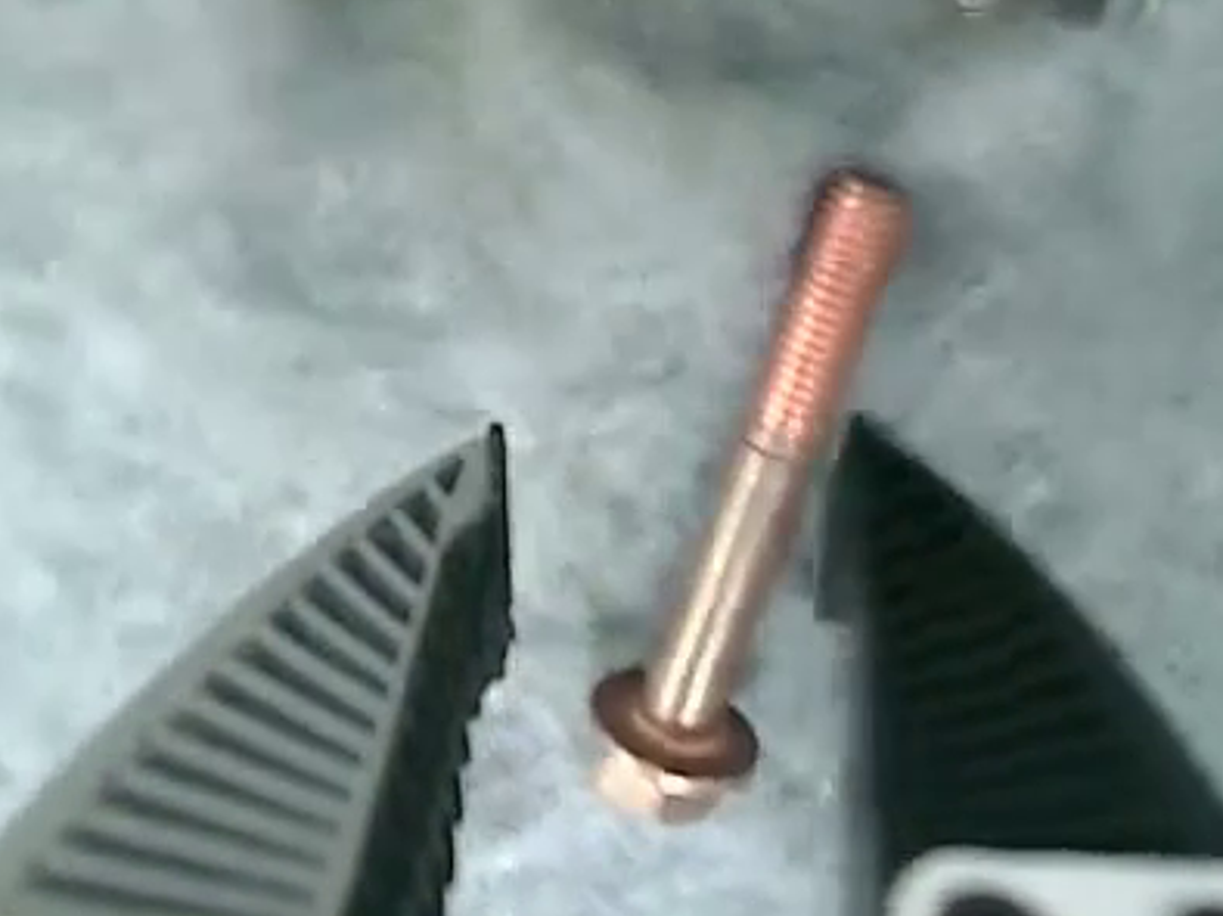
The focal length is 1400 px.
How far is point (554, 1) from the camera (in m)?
0.145
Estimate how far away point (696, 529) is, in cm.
16.4
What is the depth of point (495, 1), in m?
0.146
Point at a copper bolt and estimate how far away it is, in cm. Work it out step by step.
Location: (681, 743)
Endpoints: (649, 814), (830, 178)
Size in pixels = sqrt((830 - 649)^2 + (814 - 178)^2) = 661 px
True size: about 7.6 cm
Depth = focal length * true size / size in pixels = 1400 * 7.6 / 661 = 16.1 cm
